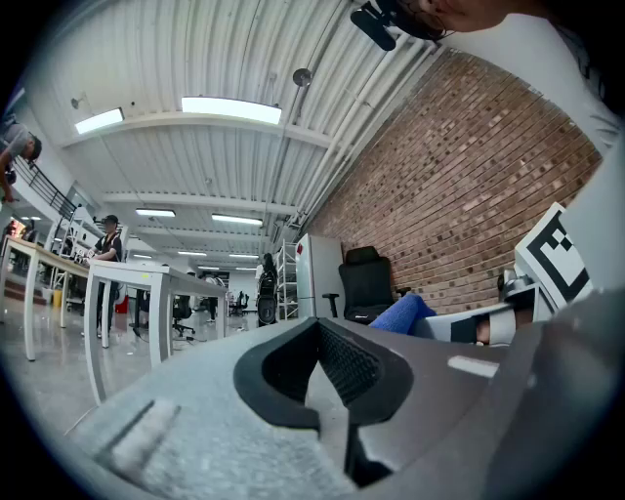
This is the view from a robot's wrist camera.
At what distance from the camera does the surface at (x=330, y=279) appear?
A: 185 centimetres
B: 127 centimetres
A

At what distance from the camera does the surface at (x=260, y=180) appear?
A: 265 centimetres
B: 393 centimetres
A

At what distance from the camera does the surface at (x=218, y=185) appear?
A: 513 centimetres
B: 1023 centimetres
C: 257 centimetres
C

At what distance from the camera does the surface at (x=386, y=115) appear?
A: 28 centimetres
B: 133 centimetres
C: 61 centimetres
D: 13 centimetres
B

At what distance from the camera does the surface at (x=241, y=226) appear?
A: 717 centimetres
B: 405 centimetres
B

